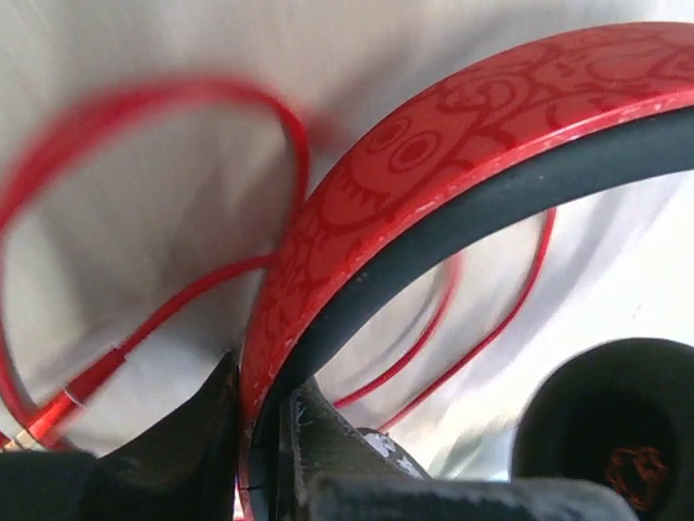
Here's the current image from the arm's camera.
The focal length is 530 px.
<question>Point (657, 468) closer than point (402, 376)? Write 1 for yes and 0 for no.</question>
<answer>1</answer>
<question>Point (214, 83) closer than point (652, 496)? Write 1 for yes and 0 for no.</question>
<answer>1</answer>
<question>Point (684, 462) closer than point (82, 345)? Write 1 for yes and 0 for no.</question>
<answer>0</answer>
